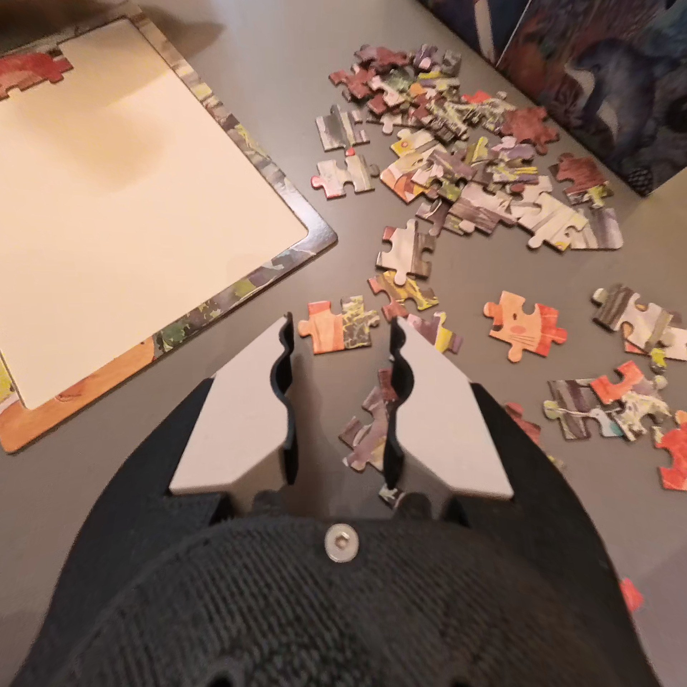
Measured from the camera, the spot at (594, 191) is 19.7 cm away.
From the viewpoint of this photo, the spot at (61, 662) is 4.1 cm away.
Measured in 3D, the distance from the spot at (432, 239) to the puzzle tray at pixel (260, 160) is 13.3 cm.
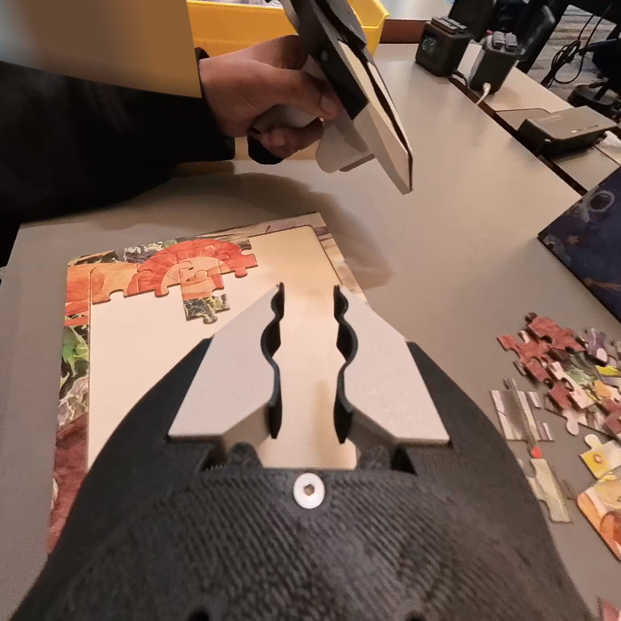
Measured from the camera, the spot at (21, 554) is 12.5 cm away.
From the viewpoint of this photo, the spot at (123, 365) is 17.3 cm away.
Measured in 3D, the distance from the puzzle tray at pixel (134, 353) to the spot at (123, 365) is 1.0 cm.
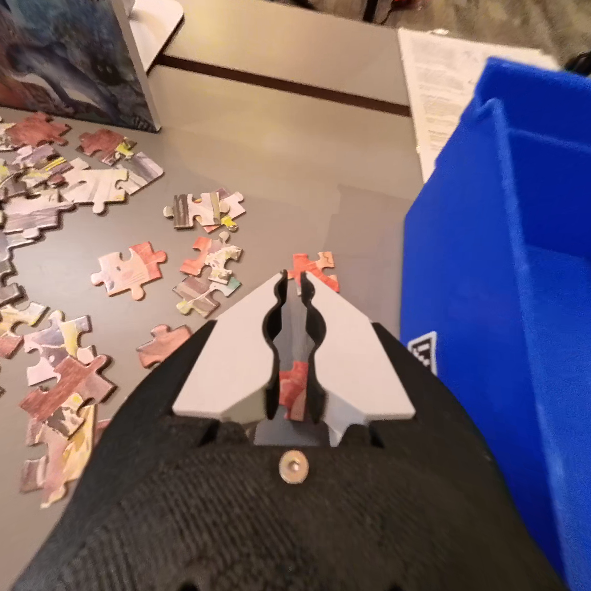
Measured from the camera, the blue bin at pixel (499, 256) is 8.6 cm away.
From the viewpoint of this photo, the spot at (255, 54) is 27.8 cm away.
Measured in 3D, the distance from the spot at (291, 530) to the blue bin at pixel (499, 256) is 10.0 cm.
